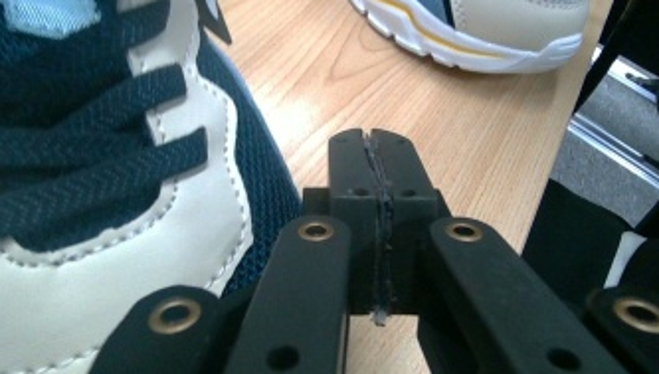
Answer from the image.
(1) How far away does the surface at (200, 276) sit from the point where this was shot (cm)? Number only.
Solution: 7.7
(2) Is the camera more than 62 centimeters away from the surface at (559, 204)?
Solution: Nope
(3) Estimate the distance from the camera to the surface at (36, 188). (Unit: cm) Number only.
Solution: 6.7
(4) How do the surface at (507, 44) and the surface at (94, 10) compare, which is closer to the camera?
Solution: surface at (94, 10)
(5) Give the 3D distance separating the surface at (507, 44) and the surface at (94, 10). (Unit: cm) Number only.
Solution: 16.0
